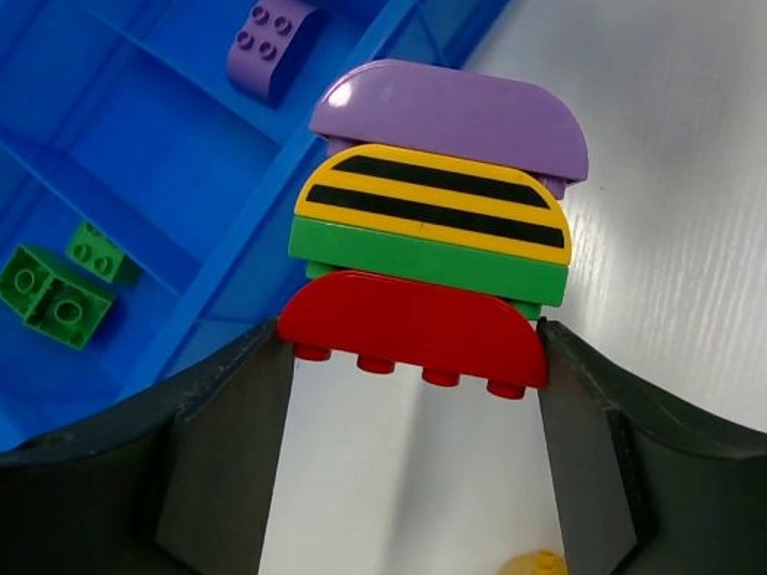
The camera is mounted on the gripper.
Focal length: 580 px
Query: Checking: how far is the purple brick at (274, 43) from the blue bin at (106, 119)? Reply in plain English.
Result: Taking depth into account, the purple brick at (274, 43) and the blue bin at (106, 119) are 12.6 cm apart.
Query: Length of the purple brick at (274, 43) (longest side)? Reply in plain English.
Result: The longest side of the purple brick at (274, 43) is approximately 5.7 cm.
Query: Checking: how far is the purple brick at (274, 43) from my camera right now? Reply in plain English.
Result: Measured from the camera, the purple brick at (274, 43) is 30.9 cm away.
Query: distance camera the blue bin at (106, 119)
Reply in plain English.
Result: From where the picture was taken, the blue bin at (106, 119) is about 35.0 cm away.
